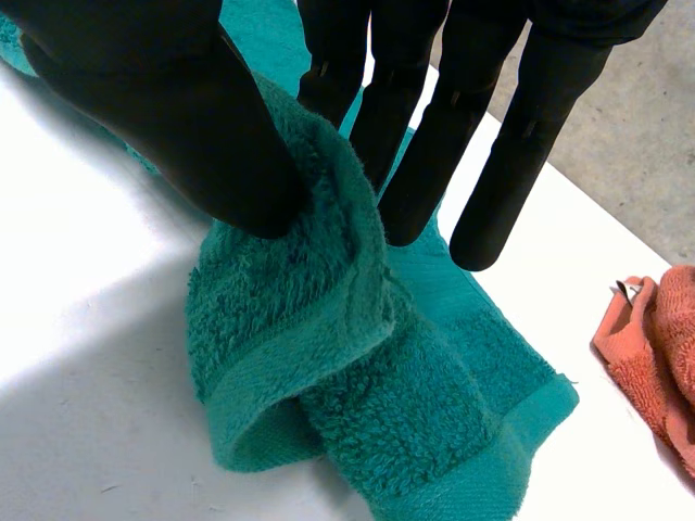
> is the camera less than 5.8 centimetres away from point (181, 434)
No.
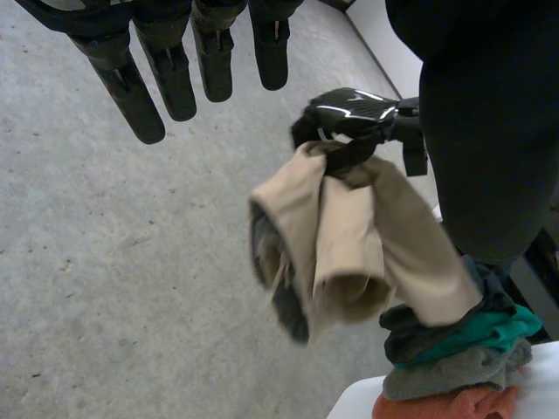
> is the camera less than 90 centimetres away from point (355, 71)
No.
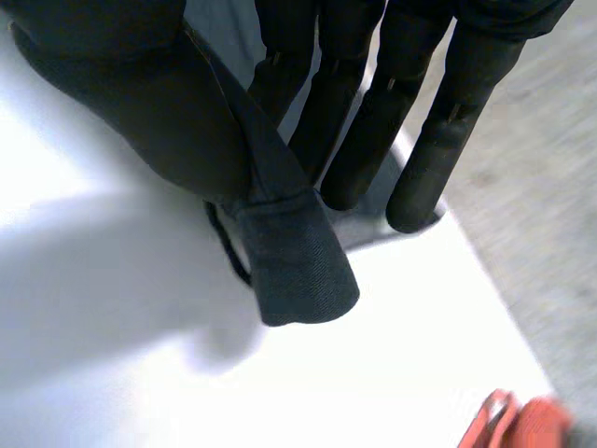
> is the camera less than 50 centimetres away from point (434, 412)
Yes.
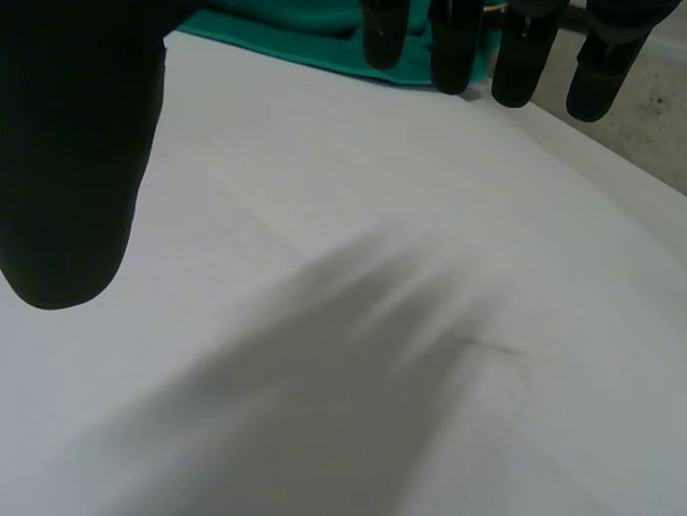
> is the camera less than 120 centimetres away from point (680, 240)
Yes.
